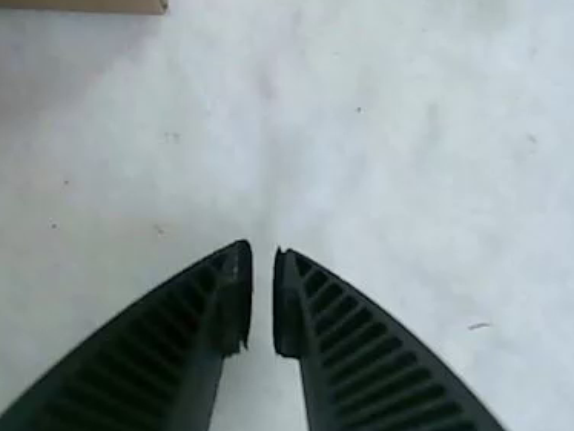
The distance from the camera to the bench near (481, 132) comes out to 155 mm.
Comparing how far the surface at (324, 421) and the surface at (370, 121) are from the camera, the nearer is the surface at (324, 421).
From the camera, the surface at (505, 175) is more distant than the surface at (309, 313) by 40 mm.
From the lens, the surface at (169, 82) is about 151 mm away.
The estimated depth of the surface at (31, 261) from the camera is 148 mm.
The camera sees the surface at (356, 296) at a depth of 119 mm.
